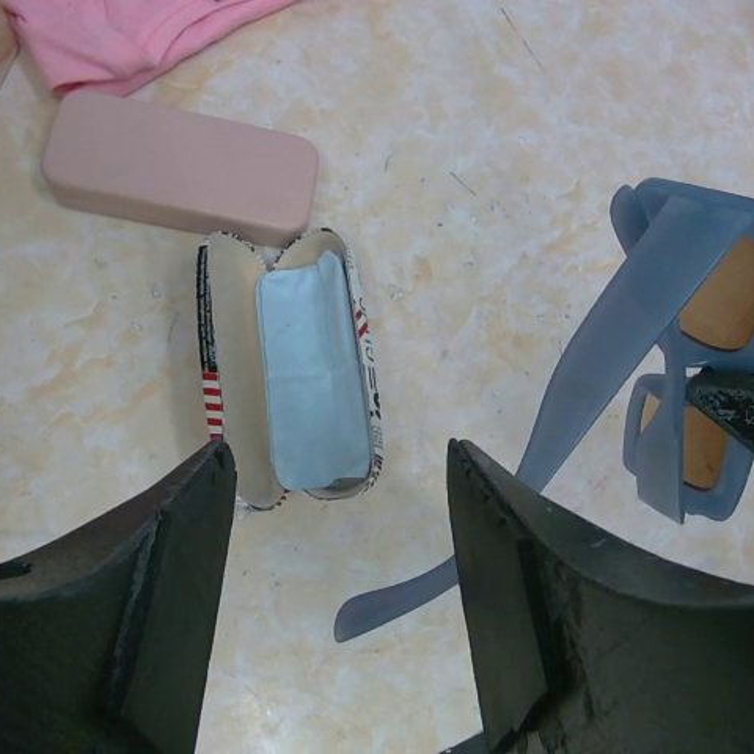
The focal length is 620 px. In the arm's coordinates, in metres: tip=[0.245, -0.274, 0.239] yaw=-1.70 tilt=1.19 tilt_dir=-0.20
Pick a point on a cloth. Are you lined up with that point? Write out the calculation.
Cloth: pixel (104, 46)
Going straight down, the gripper lands at: (282, 525)
Offset right in the picture ≈ -0.123 m
Offset up in the picture ≈ 0.290 m
Picture right, in the arm's axes = (cos(yaw), sin(yaw)) = (cos(-1.70), sin(-1.70)) = (-0.129, -0.992)
Picture up, in the arm's axes = (-sin(yaw), cos(yaw)) = (0.992, -0.129)
Move = offset right × picture right + offset up × picture up = -0.123 × (-0.129, -0.992) + 0.290 × (0.992, -0.129) = (0.304, 0.085) m
Target = tip + move = (0.245, -0.274) + (0.304, 0.085) = (0.549, -0.189) m
Distance to move = √(0.304² + 0.085²) = 0.316 m
Lined up (within 0.02 m)? 0.316 ≥ 0.02, so no
